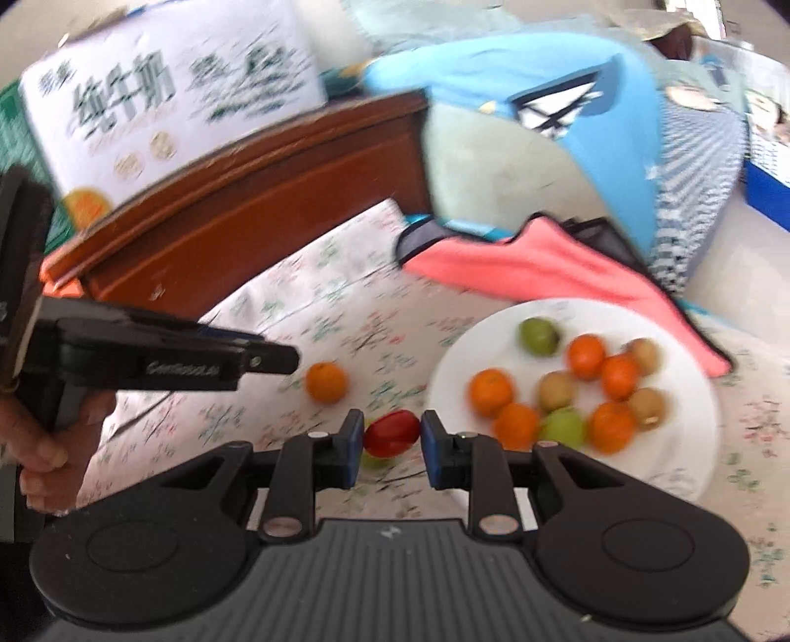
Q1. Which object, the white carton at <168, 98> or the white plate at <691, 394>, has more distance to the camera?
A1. the white carton

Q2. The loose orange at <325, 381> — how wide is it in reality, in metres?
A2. 0.034 m

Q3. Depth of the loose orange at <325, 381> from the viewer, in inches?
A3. 10.4 in

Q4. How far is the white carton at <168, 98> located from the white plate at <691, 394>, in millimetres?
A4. 529 mm

